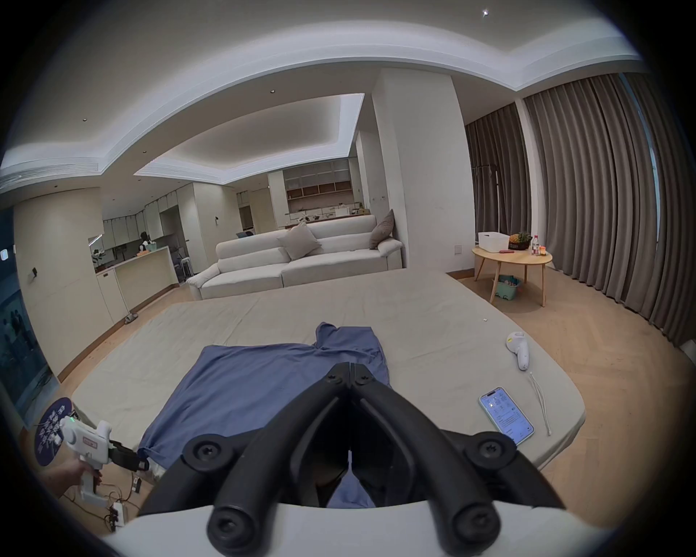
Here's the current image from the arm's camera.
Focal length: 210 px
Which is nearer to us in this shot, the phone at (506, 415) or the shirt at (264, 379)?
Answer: the phone
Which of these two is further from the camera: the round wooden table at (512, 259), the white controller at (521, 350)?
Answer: the round wooden table
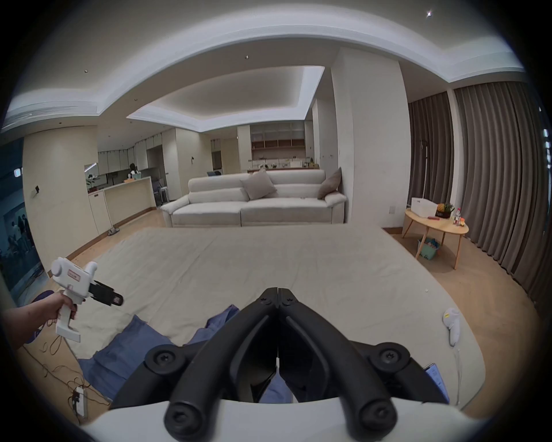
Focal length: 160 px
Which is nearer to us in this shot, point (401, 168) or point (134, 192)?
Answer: point (401, 168)
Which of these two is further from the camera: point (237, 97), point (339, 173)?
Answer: point (237, 97)
